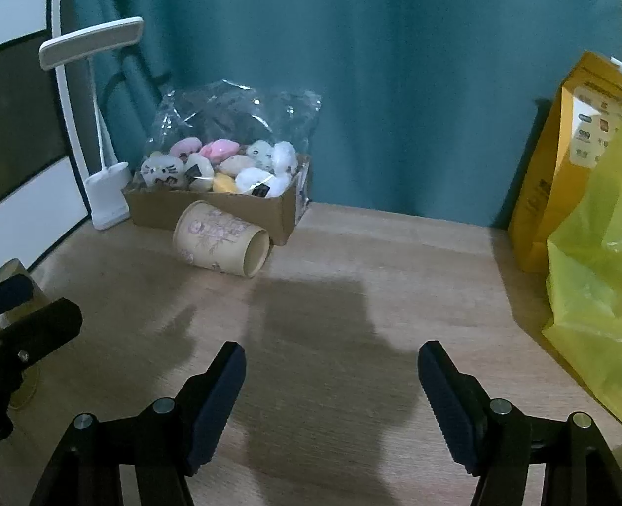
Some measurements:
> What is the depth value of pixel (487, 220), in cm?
36.1 cm.
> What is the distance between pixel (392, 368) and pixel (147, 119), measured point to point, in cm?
48.4 cm.
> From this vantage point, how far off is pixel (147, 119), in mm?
405 mm.
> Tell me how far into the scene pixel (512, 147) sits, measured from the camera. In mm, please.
280 mm.
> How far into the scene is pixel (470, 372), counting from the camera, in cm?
20.4 cm.
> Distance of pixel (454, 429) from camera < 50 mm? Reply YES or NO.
NO.
